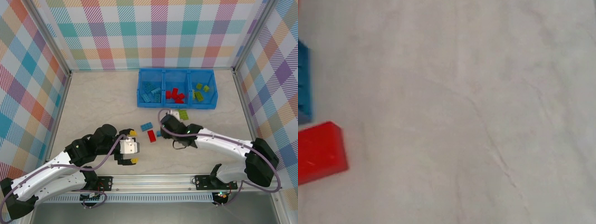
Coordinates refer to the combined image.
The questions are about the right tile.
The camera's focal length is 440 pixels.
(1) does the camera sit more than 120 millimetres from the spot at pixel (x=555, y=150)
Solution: yes
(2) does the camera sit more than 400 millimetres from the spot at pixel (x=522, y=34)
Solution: no
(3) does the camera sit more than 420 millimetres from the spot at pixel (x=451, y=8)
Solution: no
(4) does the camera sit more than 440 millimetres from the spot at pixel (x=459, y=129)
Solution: no
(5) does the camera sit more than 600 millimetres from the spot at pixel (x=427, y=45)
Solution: no
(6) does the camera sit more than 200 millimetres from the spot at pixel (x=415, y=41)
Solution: yes
